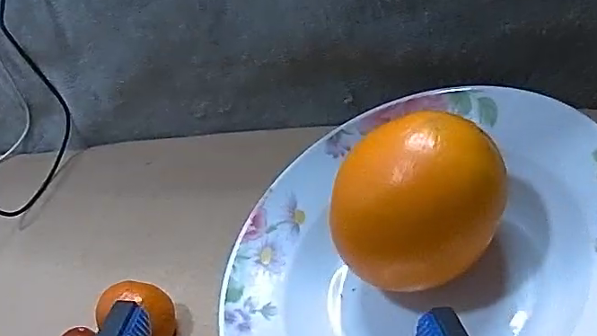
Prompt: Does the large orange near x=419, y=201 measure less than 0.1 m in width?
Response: Yes.

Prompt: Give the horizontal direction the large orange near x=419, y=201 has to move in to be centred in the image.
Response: Left.

